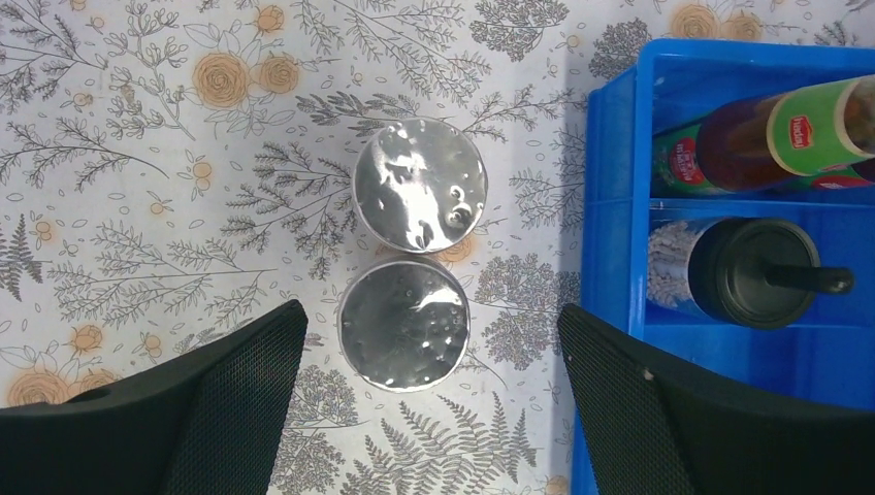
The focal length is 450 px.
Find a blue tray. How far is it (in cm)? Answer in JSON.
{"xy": [809, 361], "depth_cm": 34.6}
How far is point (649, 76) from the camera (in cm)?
25.5
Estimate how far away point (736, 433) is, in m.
0.061
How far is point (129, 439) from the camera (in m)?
0.062
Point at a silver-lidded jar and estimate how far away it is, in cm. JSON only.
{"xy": [420, 185], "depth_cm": 18.2}
